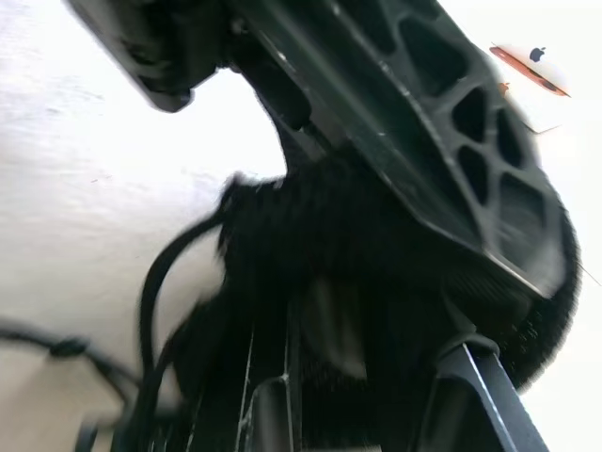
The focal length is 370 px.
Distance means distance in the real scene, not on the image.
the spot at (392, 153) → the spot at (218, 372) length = 44 millimeters.
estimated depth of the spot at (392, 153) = 59 millimeters.
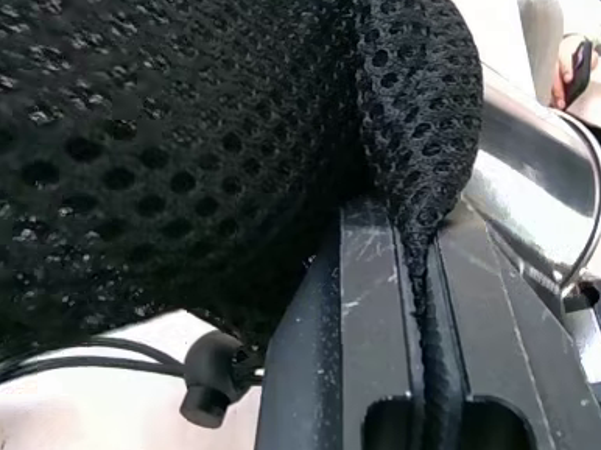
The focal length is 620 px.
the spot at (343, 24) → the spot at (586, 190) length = 70 millimeters.
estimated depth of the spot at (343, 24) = 94 millimeters.
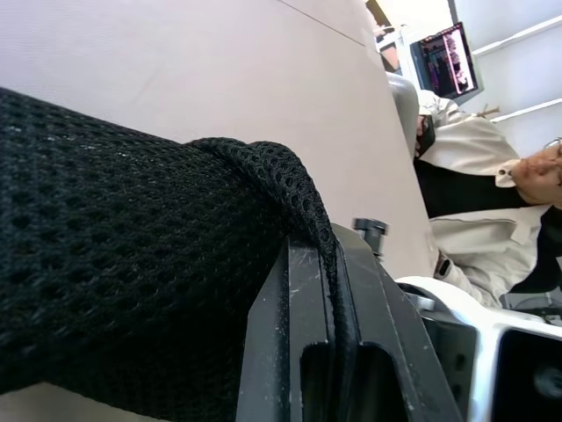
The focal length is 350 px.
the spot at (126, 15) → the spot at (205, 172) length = 103 millimeters.
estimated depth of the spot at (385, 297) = 65 millimeters.
